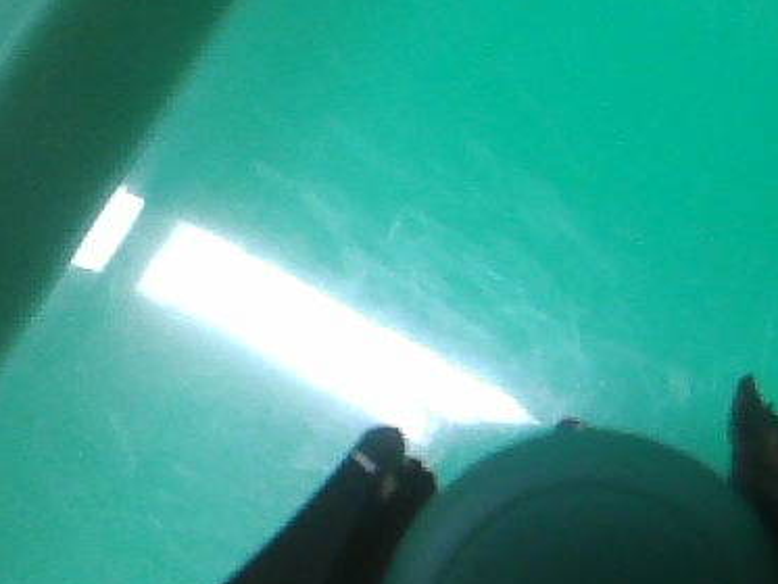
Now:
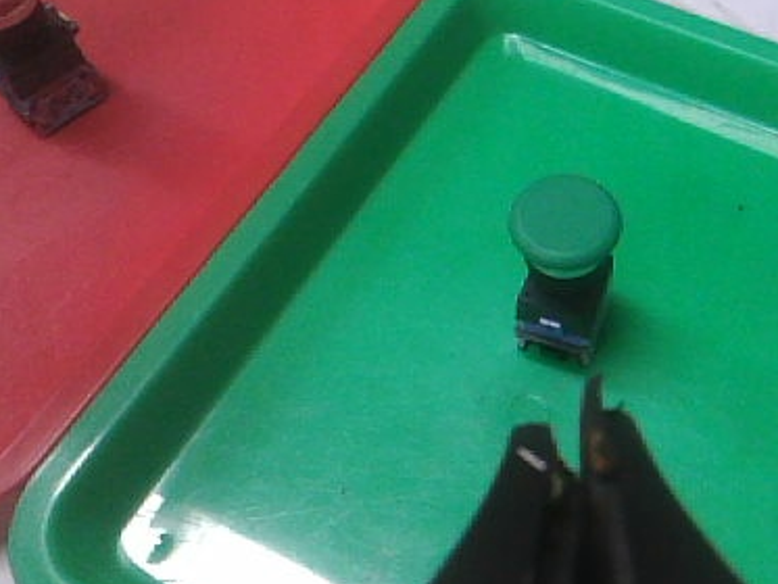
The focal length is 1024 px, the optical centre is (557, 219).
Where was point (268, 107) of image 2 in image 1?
out of view
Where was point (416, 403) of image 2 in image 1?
out of view
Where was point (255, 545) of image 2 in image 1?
out of view
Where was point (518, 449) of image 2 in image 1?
on the gripper
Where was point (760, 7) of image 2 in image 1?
out of view
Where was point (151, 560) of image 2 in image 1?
out of view
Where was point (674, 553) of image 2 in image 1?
on the gripper
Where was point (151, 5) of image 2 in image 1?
out of view
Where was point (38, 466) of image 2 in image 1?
out of view
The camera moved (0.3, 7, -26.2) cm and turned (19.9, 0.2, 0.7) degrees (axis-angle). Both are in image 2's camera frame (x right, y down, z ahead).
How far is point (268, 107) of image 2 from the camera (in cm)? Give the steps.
Match in image 1: out of view, so can't triangulate
Depth ≈ 46.0 cm
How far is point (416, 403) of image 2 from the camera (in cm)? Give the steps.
Match in image 1: out of view, so can't triangulate
Depth ≈ 38.4 cm
